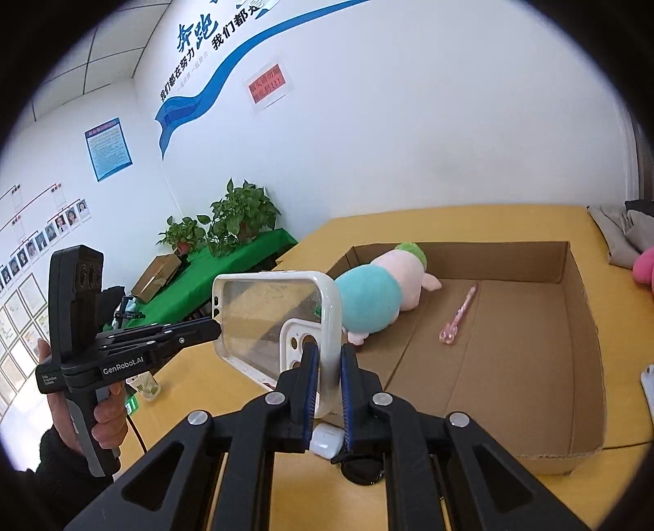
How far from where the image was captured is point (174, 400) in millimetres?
405

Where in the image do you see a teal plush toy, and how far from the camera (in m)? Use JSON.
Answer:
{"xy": [371, 302], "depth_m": 0.343}

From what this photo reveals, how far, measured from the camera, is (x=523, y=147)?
502 mm

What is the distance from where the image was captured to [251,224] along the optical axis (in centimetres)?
120.3

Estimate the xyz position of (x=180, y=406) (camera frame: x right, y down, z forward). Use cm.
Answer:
(-29.1, 24.4, 38.7)

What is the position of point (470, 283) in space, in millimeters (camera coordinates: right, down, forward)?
(259, 2, 406)

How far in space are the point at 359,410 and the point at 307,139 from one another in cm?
105.9

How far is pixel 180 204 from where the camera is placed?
6.032 ft

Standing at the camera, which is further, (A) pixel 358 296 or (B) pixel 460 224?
(B) pixel 460 224

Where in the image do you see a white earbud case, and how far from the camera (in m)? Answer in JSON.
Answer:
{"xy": [324, 440], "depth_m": 0.249}

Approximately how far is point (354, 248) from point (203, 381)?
16.56 inches

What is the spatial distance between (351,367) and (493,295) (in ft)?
1.219

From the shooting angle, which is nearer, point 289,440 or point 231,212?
point 289,440

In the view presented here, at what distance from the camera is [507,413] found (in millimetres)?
198

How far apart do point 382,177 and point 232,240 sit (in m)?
0.845

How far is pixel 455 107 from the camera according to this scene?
0.559m

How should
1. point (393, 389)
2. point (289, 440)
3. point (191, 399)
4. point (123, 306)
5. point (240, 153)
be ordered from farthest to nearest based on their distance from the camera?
1. point (240, 153)
2. point (123, 306)
3. point (191, 399)
4. point (393, 389)
5. point (289, 440)

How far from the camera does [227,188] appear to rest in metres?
1.232

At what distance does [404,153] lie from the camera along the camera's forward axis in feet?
2.464
